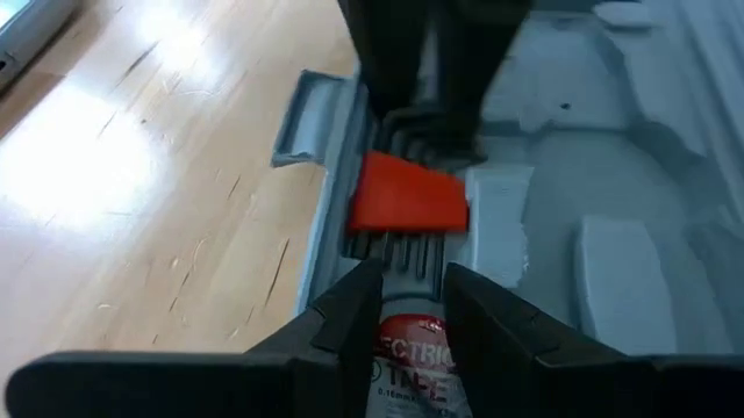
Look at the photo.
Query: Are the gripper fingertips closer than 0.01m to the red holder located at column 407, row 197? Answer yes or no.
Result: no
